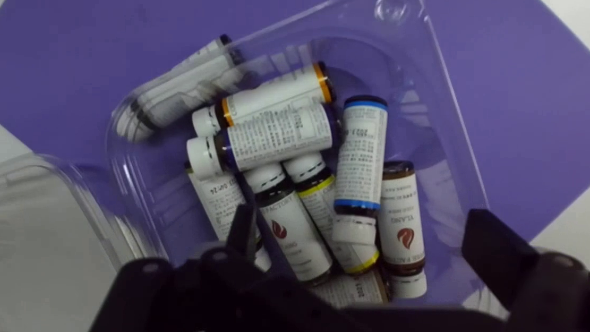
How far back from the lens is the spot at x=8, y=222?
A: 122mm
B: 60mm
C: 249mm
C
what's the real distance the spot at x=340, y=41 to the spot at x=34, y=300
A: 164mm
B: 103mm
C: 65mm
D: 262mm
D
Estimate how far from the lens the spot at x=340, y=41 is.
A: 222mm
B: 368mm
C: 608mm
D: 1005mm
A
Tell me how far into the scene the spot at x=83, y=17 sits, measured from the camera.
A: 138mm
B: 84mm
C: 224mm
C
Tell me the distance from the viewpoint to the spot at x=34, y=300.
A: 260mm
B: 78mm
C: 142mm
A
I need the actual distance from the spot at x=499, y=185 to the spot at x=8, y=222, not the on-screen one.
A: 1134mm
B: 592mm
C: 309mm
C
